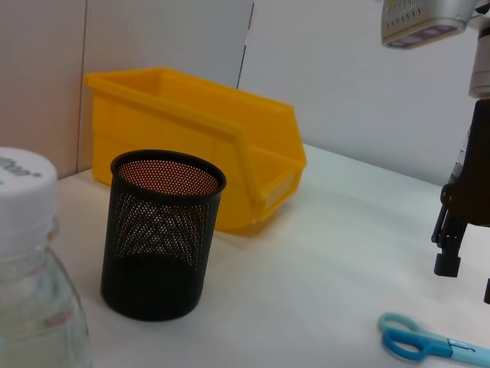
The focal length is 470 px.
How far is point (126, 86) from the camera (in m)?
0.532
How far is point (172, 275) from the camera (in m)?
0.330
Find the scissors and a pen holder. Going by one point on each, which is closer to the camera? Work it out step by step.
Scissors: at (429, 346), depth: about 36.4 cm
Pen holder: at (162, 231), depth: about 31.4 cm
Compare the depths: 31.4 < 36.4
Closer to the camera: pen holder
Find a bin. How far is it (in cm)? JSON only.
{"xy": [207, 130], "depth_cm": 43.3}
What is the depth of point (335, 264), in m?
0.463
